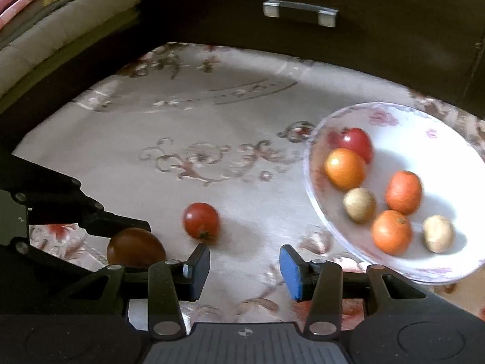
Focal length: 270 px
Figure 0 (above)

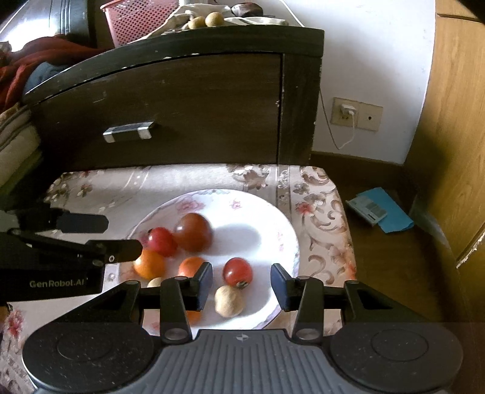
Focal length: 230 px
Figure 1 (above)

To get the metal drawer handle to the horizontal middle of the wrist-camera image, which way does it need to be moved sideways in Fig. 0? Left.
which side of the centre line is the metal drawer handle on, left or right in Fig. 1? Left.
